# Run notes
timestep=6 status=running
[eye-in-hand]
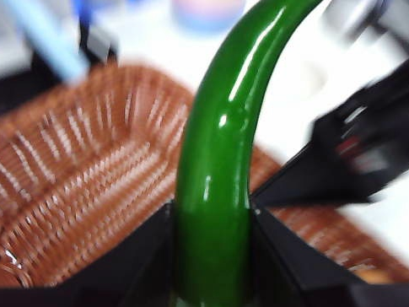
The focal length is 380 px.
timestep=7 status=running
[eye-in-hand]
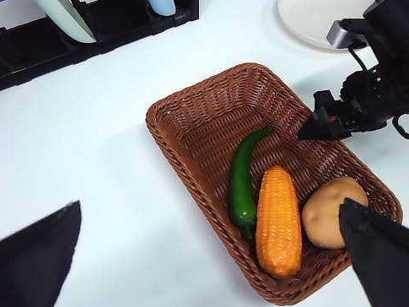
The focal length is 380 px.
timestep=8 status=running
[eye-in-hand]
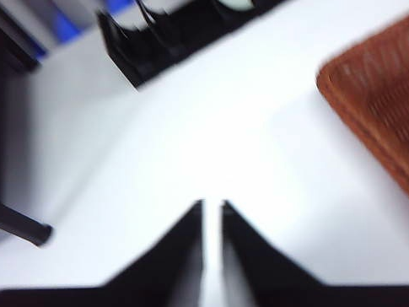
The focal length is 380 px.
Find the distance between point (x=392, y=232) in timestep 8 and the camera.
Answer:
Approximately 33.7 centimeters.
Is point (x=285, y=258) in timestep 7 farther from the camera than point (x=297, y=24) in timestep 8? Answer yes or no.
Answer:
No.
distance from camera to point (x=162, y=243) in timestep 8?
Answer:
Approximately 9.8 centimeters.
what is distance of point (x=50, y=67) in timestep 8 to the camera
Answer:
Approximately 70.0 centimeters.
